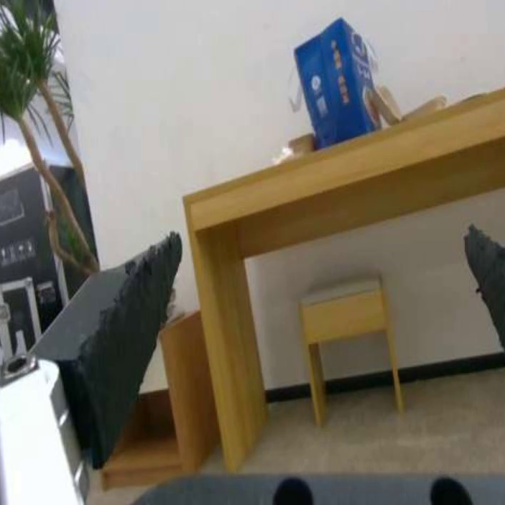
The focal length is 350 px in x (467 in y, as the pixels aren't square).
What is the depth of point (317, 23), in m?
1.558
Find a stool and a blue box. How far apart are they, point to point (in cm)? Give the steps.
Stool: at (348, 309), depth ~ 132.8 cm
Blue box: at (333, 67), depth ~ 114.9 cm
Gap across the image ~ 62.6 cm
Depth gap = 132.8 - 114.9 = 17.9 cm
Straight-line distance = sqrt(gap across the image**2 + depth gap**2) = sqrt(62.6**2 + 17.9**2) = 65.1 cm
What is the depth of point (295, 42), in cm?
159.1
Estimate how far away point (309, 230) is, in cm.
154.2
